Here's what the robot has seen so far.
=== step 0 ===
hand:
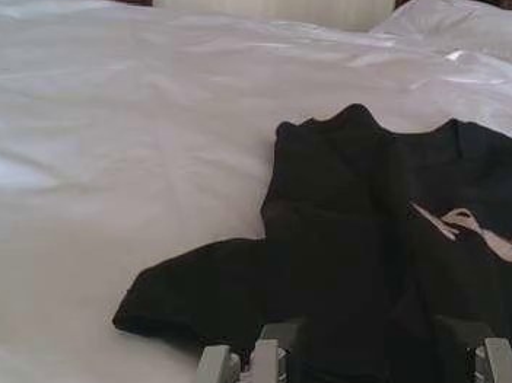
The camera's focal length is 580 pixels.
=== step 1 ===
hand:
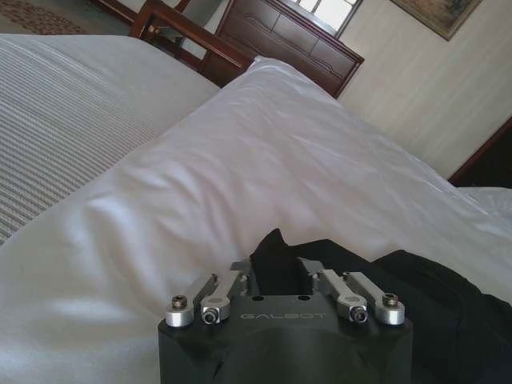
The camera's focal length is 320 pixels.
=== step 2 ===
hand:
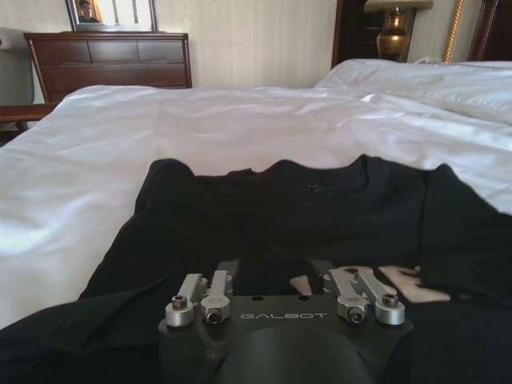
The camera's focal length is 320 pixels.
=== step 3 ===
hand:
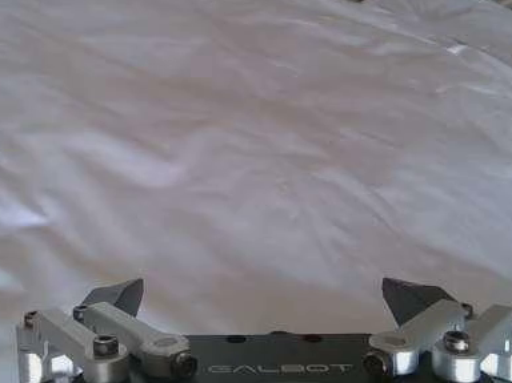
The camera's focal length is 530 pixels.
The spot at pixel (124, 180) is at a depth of 38 cm.
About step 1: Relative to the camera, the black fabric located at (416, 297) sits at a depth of 24 cm.
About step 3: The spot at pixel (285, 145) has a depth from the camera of 48 cm.
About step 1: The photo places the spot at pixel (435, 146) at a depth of 321 cm.
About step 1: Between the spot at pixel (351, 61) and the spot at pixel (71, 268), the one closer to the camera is the spot at pixel (71, 268).
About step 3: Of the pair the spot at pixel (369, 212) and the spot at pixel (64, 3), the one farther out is the spot at pixel (64, 3).
